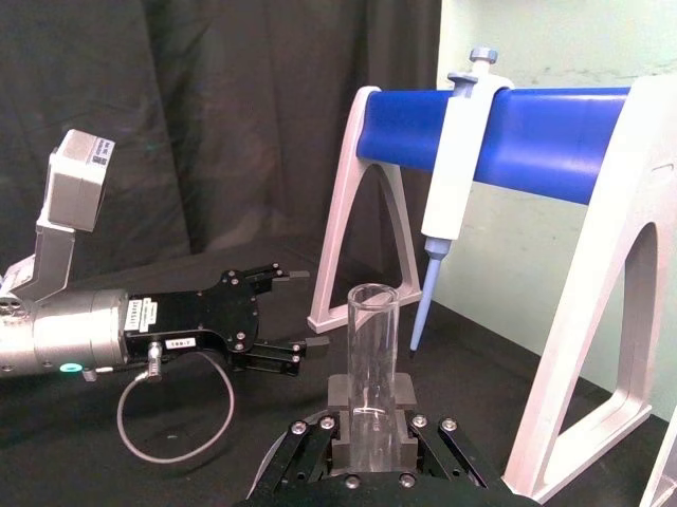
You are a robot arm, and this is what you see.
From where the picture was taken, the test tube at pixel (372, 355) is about 133 millimeters away.
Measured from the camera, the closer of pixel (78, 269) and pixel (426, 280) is pixel (426, 280).
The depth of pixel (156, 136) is 650 millimeters.
